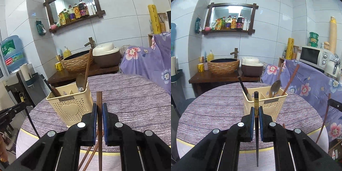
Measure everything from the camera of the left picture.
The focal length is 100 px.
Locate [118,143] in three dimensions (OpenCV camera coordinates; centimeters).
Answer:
(2.3, 4.5, 6.1)

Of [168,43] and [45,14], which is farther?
[45,14]

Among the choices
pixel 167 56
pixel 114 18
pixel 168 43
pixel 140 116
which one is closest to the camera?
pixel 140 116

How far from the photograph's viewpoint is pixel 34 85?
1.051 meters

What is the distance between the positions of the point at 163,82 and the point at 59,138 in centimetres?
88.3

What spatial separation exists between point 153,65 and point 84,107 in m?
0.711

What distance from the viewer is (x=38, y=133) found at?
1.239 feet

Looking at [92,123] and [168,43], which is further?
[168,43]

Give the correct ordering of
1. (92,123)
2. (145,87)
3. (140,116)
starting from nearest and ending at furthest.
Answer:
(92,123) → (140,116) → (145,87)

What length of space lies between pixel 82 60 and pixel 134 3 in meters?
0.982

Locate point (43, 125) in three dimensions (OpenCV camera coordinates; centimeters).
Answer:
(-21.1, 19.4, 41.9)

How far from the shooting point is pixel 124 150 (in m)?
0.046

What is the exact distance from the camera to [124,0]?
0.775m

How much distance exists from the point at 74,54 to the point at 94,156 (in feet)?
3.746

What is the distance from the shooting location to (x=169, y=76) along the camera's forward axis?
58.3 centimetres

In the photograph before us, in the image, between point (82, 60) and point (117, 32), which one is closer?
point (82, 60)

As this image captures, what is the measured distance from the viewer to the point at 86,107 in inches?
11.67

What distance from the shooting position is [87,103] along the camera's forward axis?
0.289m

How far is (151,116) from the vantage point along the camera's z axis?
261 mm

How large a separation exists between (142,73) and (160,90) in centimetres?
37.5

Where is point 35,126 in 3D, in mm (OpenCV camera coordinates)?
(-264, 211, 421)

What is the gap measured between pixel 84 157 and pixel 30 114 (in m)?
0.457

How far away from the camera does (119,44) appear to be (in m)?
1.093
